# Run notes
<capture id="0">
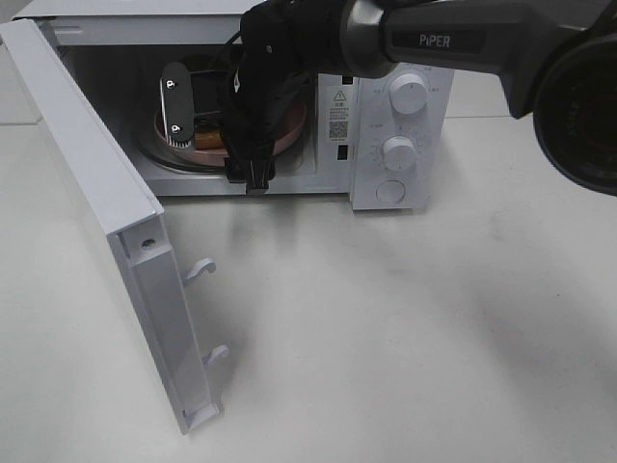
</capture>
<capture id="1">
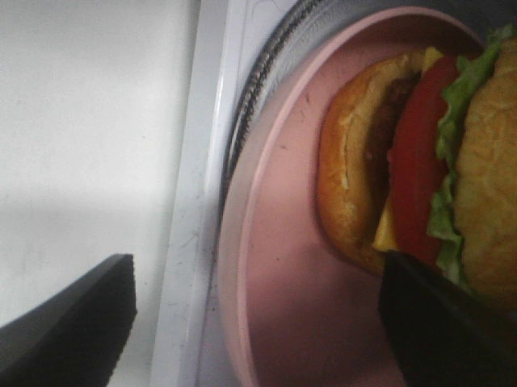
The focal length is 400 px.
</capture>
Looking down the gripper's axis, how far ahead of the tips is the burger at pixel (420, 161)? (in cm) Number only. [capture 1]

2.2

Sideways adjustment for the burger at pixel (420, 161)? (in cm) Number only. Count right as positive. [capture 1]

5.3

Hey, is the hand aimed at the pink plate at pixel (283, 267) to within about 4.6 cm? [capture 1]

Yes.

